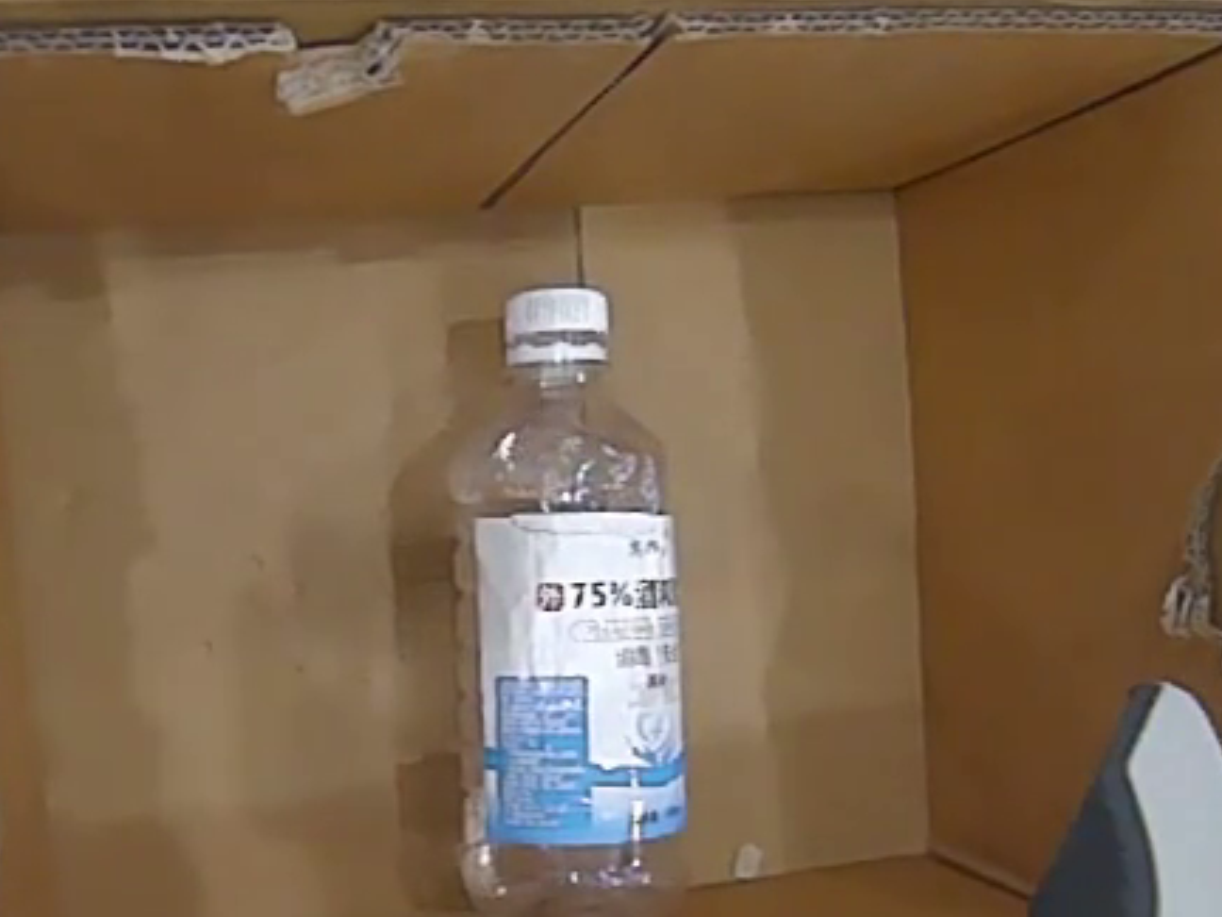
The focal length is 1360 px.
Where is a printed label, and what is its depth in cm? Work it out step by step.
Position in the image: (578, 632)
Opposite edges: (571, 512), (587, 843)
Apparent size = sqrt((587 - 571)**2 + (843 - 512)**2) = 331 px
Real size ~ 9.0 cm
Distance from the camera = focal length * real size / apparent size = 1360 * 9.0 / 331 = 37.0 cm
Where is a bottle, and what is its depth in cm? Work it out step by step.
Position in the image: (564, 508)
Opposite edges: (466, 611), (678, 603)
Apparent size = sqrt((678 - 466)**2 + (611 - 603)**2) = 212 px
Real size ~ 5.9 cm
Distance from the camera = focal length * real size / apparent size = 1360 * 5.9 / 212 = 37.8 cm
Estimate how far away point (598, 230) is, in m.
0.42
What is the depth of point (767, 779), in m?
0.45
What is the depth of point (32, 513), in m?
0.39
